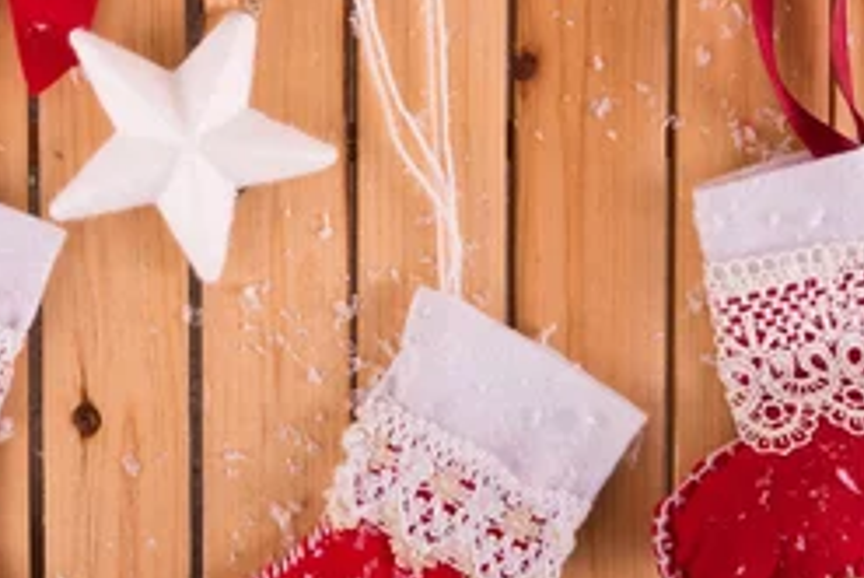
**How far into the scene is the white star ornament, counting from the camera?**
Around 56.8 cm.

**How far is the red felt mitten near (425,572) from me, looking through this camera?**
Around 58.4 cm.

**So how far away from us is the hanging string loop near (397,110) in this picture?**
Around 60.3 cm.

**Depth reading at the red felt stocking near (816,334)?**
Around 57.3 cm.

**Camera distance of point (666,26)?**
Around 60.8 cm.

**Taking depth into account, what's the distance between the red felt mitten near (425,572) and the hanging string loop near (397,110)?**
Around 13.1 cm.

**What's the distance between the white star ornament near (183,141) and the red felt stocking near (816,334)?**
Around 18.1 cm.

